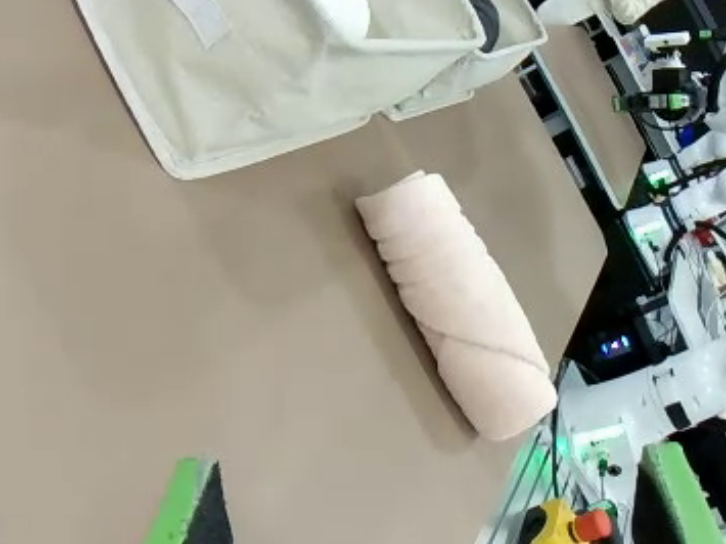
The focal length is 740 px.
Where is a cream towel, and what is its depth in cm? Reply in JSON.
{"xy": [459, 299], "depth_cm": 54.4}
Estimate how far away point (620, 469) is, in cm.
108.9
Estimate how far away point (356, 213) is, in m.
0.571
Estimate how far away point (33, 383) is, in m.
0.284
